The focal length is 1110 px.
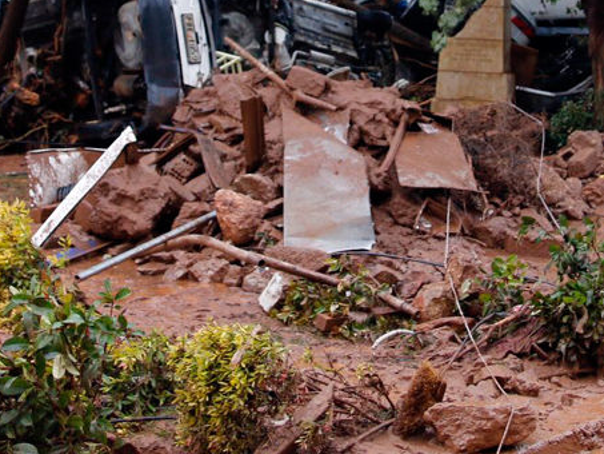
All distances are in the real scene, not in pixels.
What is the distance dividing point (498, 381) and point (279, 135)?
12.2ft

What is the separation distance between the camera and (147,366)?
4.63 m

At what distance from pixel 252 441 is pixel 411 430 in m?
0.73

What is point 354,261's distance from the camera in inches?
275

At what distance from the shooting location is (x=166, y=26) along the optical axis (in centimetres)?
1089

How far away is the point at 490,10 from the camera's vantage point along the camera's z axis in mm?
12013

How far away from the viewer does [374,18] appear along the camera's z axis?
45.3 feet

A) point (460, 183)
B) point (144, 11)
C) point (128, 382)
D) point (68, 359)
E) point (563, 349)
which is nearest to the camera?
point (68, 359)

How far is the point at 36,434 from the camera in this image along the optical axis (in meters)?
3.22

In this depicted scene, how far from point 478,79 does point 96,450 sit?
31.1ft

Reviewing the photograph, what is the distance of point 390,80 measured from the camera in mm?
13838

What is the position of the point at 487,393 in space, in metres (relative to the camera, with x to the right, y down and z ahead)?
(0.86, 0.76, 5.22)

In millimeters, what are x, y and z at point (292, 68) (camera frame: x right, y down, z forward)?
(-80, -1344, 9386)

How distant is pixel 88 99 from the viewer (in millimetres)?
12767

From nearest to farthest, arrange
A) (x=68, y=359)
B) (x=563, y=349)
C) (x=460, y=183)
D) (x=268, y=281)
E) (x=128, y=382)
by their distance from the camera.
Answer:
(x=68, y=359)
(x=128, y=382)
(x=563, y=349)
(x=268, y=281)
(x=460, y=183)

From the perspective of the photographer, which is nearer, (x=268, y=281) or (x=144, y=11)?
(x=268, y=281)

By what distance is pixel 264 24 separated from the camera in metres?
12.6

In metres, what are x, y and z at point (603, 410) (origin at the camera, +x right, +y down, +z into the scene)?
(1.37, 0.83, 5.14)

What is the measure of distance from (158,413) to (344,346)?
1.60m

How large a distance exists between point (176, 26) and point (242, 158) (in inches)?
113

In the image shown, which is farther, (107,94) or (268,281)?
(107,94)

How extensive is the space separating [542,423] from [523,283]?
1285 millimetres

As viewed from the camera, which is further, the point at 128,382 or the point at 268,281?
the point at 268,281
